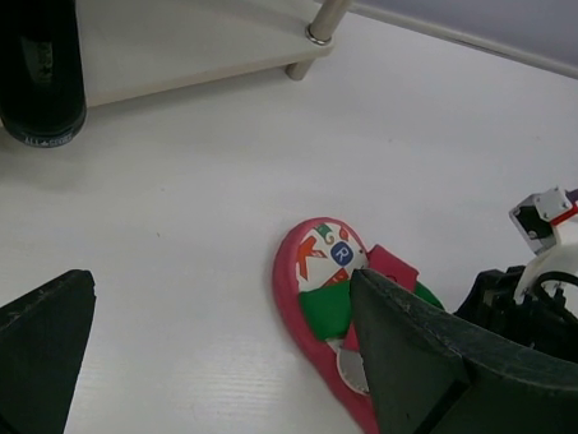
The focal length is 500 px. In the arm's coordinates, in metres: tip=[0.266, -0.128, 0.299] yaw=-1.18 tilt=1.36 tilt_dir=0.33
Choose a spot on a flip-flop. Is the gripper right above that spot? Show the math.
Flip-flop: pixel (320, 252)
Going straight down, the gripper lands at: (123, 400)
Gap right in the image: about 0.162 m
Gap up in the image: about 0.132 m
Image right, in the arm's axes = (cos(yaw), sin(yaw)) = (cos(-1.18), sin(-1.18)) = (0.381, -0.925)
Image up, in the arm's axes = (-sin(yaw), cos(yaw)) = (0.925, 0.381)
Move = gap right * image right + gap up * image up = 0.162 * (0.381, -0.925) + 0.132 * (0.925, 0.381) = (0.184, -0.100) m
Target = tip + move = (0.266, -0.128) + (0.184, -0.100) = (0.450, -0.228) m
Distance to move = sqrt(0.184^2 + (-0.100)^2) = 0.209 m
Lined up (within 0.02 m)? 0.209 >= 0.02, so no
